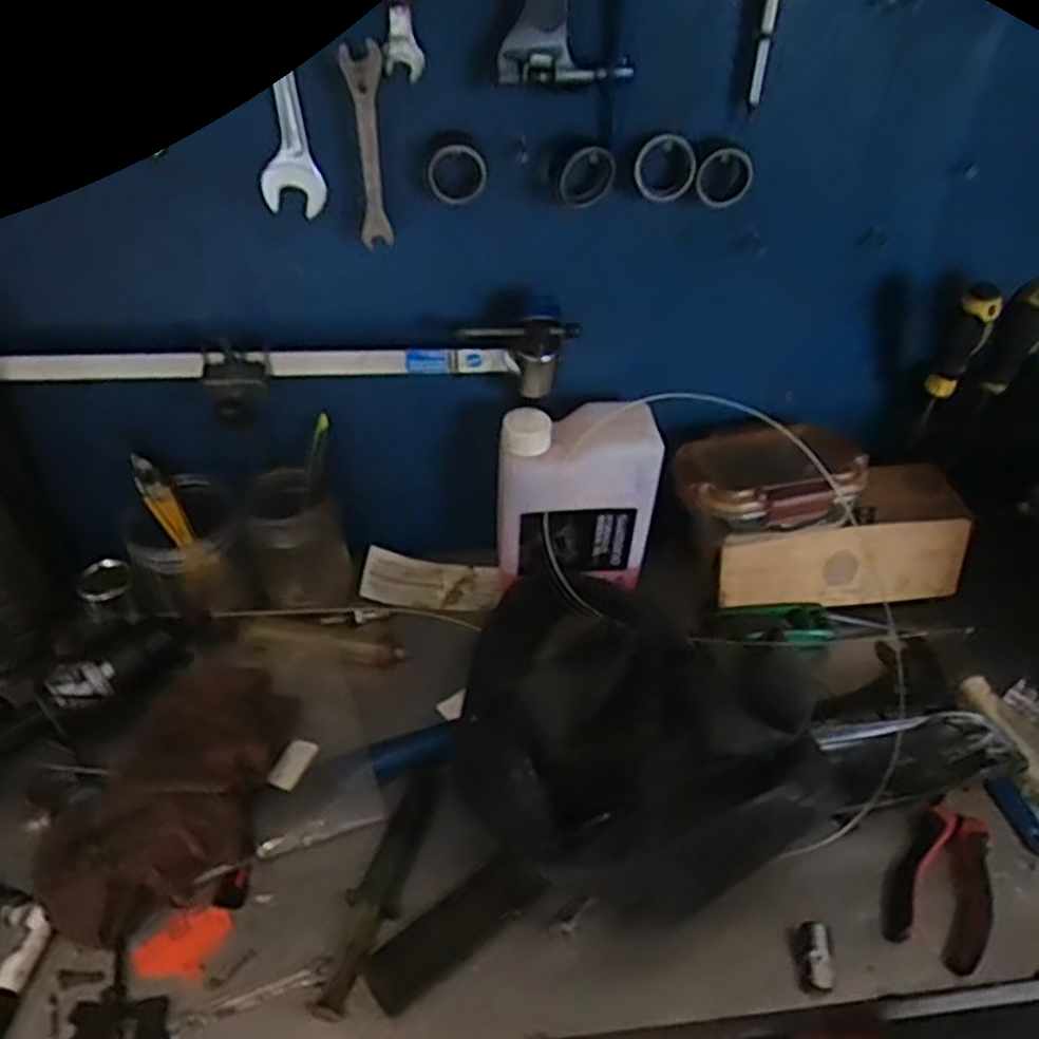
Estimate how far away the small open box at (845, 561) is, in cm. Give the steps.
Edge pixels: (721, 547), (971, 529)
Real size across the line of sight ≈ 22.2 cm
Size in pixels = √((971 - 721)² + (547 - 529)²) = 251 px
Focal length ≈ 790 px
Depth = focal length · real size / size in pixels = 790 · 22.2 / 251 = 69.9 cm
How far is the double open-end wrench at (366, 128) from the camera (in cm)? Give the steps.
Edge pixels: (365, 41), (377, 243)
Real size across the line of sight ≈ 12.8 cm
Size in pixels = √((377 - 365)² + (243 - 41)²) = 202 px
Depth = focal length · real size / size in pixels = 790 · 12.8 / 202 = 50.1 cm
